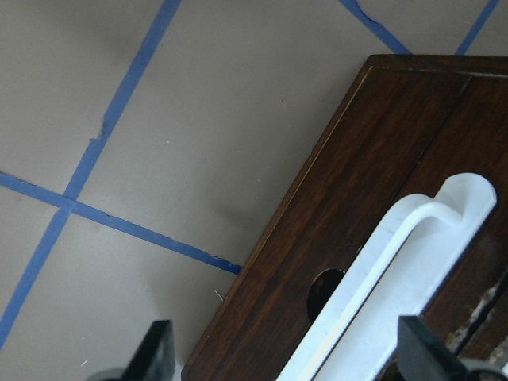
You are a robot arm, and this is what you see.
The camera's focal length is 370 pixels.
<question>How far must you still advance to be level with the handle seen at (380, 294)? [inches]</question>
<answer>1.5 in</answer>
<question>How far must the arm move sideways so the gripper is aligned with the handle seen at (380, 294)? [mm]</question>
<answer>right by 55 mm</answer>
